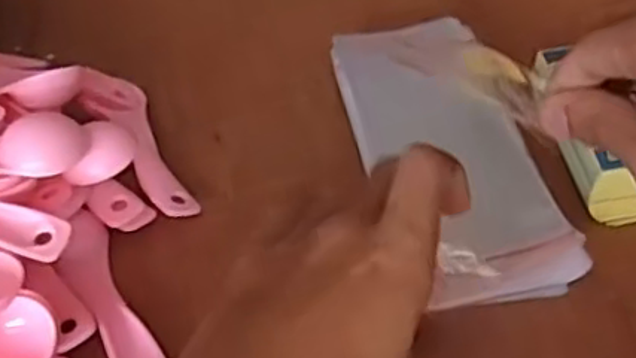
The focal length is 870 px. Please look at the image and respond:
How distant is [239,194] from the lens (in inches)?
17.44

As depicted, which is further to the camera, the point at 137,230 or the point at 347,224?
the point at 137,230

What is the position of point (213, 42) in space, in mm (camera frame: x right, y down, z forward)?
(-64, -84, 540)

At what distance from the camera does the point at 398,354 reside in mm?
280

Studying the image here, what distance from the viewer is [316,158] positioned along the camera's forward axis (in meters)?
0.458

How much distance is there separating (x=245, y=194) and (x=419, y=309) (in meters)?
0.174

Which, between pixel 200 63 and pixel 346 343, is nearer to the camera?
pixel 346 343

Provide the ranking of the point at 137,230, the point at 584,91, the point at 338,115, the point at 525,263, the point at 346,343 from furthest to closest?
the point at 338,115, the point at 137,230, the point at 525,263, the point at 584,91, the point at 346,343

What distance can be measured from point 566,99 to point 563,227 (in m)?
0.090

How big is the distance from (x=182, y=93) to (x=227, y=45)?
0.169ft

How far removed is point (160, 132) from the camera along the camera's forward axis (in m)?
0.474

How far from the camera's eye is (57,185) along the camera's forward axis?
393 mm

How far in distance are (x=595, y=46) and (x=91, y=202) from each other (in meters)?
0.247

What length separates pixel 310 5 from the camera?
0.562 meters

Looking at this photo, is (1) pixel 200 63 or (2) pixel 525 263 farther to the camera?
(1) pixel 200 63

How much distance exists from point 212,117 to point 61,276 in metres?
0.130

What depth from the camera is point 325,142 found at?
18.37 inches

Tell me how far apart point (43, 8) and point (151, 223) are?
0.215 metres

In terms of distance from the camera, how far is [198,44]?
0.539 metres

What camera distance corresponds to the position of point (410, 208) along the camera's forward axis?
298 mm

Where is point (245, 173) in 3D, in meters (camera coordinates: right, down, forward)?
(-0.037, -0.003, 0.453)

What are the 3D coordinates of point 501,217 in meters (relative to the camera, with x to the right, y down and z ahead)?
(0.084, 0.017, 0.399)

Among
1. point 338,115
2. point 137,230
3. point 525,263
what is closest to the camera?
point 525,263
